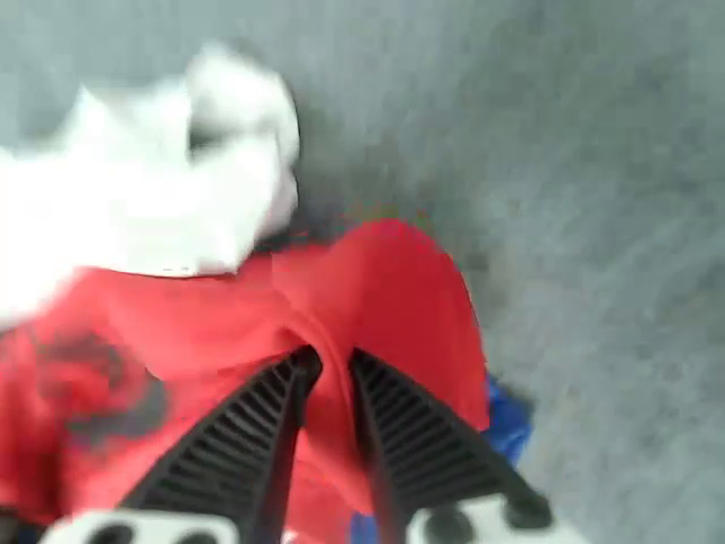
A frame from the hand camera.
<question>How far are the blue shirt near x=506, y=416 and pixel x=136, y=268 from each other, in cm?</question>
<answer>approximately 17.7 centimeters</answer>
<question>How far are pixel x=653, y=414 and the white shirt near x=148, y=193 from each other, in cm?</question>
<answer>approximately 23.5 centimeters</answer>
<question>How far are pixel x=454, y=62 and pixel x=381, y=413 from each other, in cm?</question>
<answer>approximately 17.0 centimeters</answer>
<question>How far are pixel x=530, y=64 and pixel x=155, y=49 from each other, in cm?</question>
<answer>approximately 18.5 centimeters</answer>
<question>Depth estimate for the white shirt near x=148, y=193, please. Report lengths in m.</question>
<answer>approximately 0.224 meters</answer>
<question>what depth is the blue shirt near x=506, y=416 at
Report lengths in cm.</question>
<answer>approximately 22.3 centimeters</answer>
